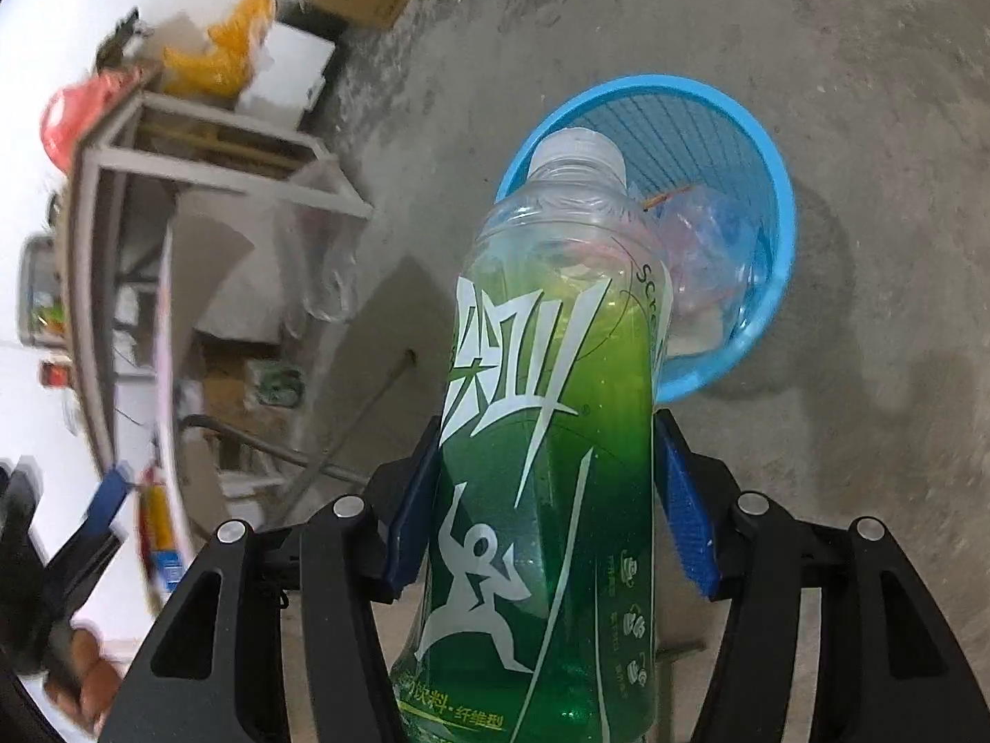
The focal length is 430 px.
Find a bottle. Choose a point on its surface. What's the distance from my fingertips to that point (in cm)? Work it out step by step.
Where the fingertips would meet: pixel (550, 438), depth ≈ 12.9 cm
Bottle: pixel (527, 656), depth ≈ 5.9 cm
Ahead = object depth - fingertip depth = 5.9 - 12.9 = -7.0 cm
Right of the fingertips ≈ -0.5 cm
Down from the fingertips ≈ 2.4 cm
Distance = sqrt(ahead^2 + right^2 + down^2) = sqrt((-7.0)^2 + (-0.5)^2 + 2.4^2) = 7.4 cm
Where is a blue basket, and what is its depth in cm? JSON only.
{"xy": [681, 132], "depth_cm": 31.4}
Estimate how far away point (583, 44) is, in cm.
57.2
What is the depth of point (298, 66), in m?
1.096
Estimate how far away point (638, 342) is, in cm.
9.4
